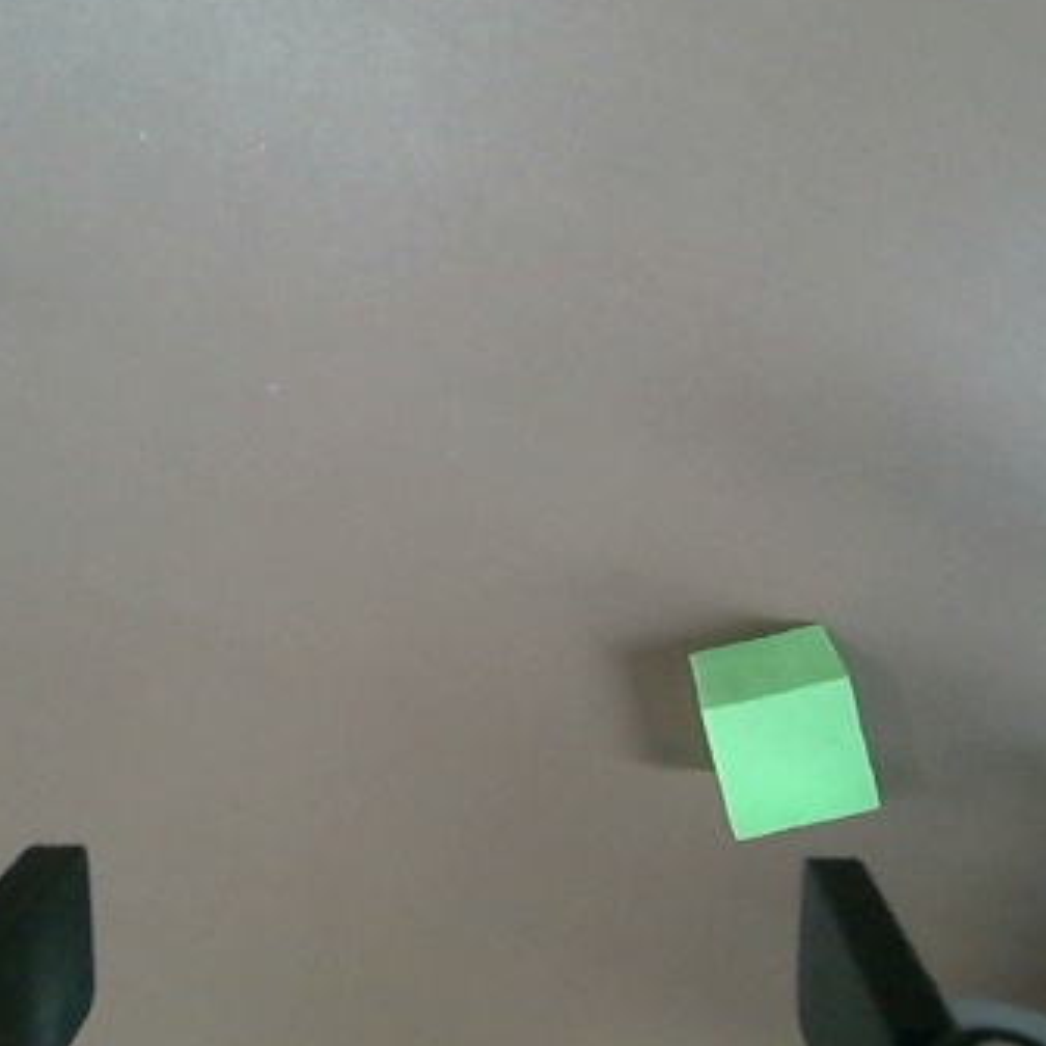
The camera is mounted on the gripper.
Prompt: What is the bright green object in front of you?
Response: A small cube

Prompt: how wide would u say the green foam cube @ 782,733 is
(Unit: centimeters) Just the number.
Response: 6.2

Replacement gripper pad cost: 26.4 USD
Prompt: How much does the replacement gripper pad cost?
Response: 26.4 USD

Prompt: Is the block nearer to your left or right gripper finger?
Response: Right

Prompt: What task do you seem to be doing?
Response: I seem to be reaching to pick up a green cube.

